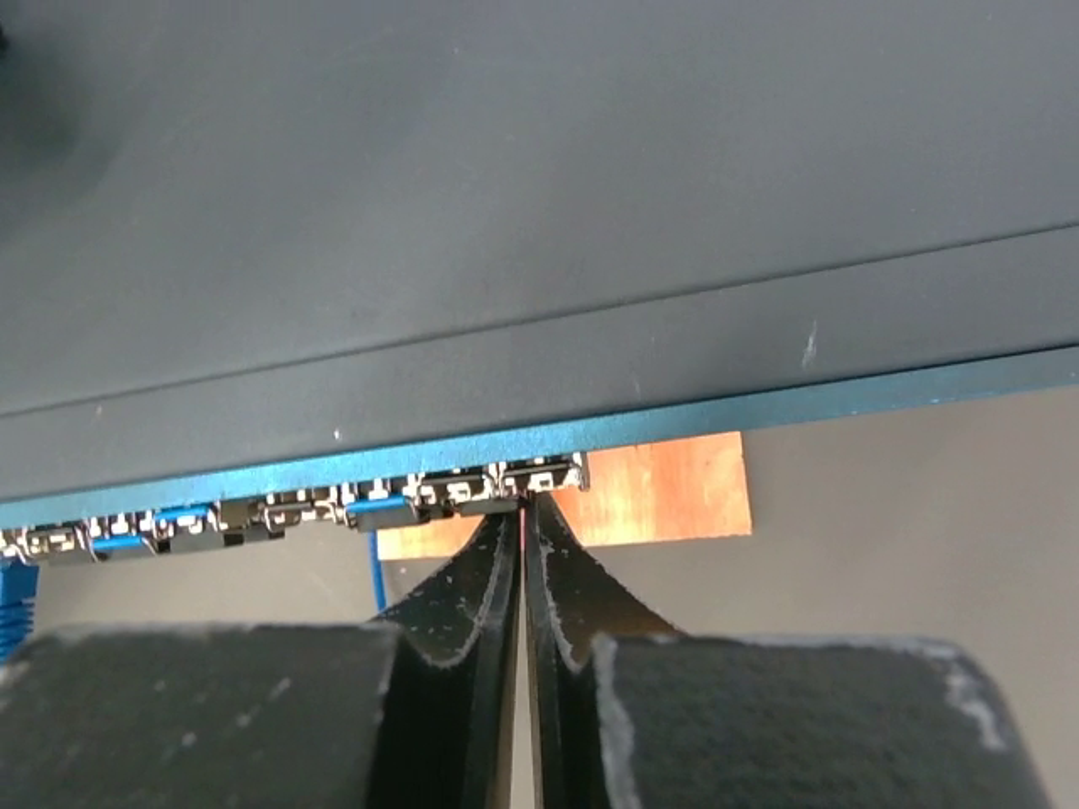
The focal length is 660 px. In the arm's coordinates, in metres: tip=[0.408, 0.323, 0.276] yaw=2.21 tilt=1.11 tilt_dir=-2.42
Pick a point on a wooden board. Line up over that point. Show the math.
Wooden board: at (671, 489)
Spot straight below the gripper: (522, 499)
Gap right in the picture ≈ 0.042 m
Gap up in the picture ≈ 0.027 m
Picture right, in the arm's axes = (cos(yaw), sin(yaw)) = (cos(2.21), sin(2.21)) = (-0.597, 0.803)
Picture up, in the arm's axes = (-sin(yaw), cos(yaw)) = (-0.803, -0.597)
Move = gap right × picture right + gap up × picture up = 0.042 × (-0.597, 0.803) + 0.027 × (-0.803, -0.597) = (-0.047, 0.018) m
Target = tip + move = (0.408, 0.323) + (-0.047, 0.018) = (0.361, 0.341) m
Length of the move = √((-0.047)² + 0.018²) = 0.050 m
Already lined up (within 0.02 m)? 0.050 ≥ 0.02, so no
